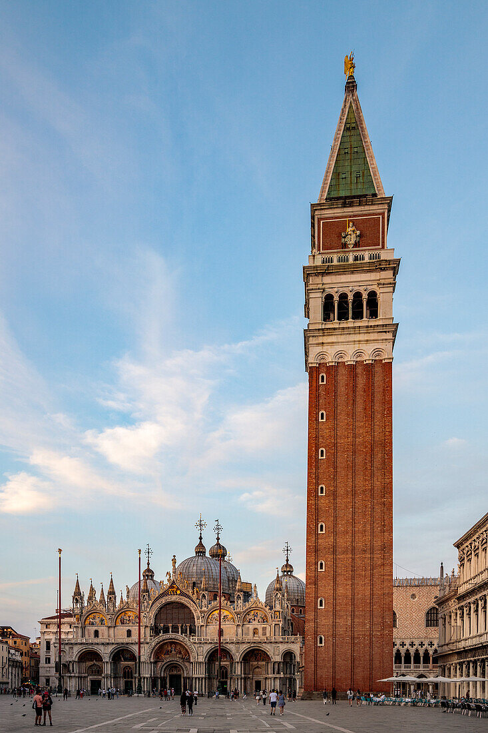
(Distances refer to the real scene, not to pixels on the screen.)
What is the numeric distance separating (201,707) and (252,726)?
2551cm

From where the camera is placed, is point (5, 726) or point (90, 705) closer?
point (5, 726)

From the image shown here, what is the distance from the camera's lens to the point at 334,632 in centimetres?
5759

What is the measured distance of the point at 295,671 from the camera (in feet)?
255

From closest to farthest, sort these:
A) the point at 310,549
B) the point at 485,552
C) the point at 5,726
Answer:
the point at 5,726 → the point at 485,552 → the point at 310,549

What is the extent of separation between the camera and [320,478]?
61.5 meters

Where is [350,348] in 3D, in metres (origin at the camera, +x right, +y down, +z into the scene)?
(8.86, -1.47, 63.78)

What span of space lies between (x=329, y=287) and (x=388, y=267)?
17.2 feet

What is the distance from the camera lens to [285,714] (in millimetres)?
40062

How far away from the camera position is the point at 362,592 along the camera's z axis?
58.1 m

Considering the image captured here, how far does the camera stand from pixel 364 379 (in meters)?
63.2

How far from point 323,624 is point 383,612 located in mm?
4636

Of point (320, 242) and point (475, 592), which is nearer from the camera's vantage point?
point (475, 592)

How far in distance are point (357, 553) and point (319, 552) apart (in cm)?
292

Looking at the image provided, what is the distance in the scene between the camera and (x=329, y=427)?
6262 cm

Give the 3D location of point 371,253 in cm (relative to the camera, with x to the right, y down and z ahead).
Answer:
(1102, -972, 6606)

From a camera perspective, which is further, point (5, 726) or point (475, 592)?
point (475, 592)

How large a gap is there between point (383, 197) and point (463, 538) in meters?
29.7

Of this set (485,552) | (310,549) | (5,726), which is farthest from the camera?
(310,549)

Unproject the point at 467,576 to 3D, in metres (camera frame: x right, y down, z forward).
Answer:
(16.77, 15.75, 57.66)

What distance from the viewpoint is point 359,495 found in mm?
60406

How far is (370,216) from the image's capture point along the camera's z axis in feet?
220

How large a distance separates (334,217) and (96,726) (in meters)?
49.1
